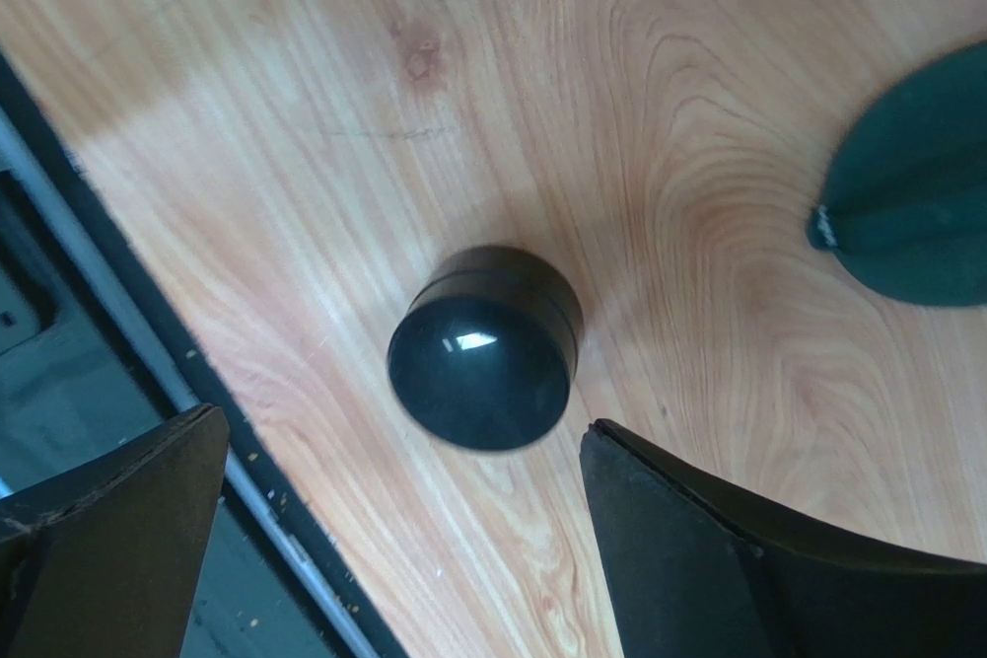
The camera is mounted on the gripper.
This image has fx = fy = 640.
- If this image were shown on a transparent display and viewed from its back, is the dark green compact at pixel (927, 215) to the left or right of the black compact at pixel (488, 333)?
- left
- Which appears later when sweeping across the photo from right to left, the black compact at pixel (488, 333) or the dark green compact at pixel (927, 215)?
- the black compact
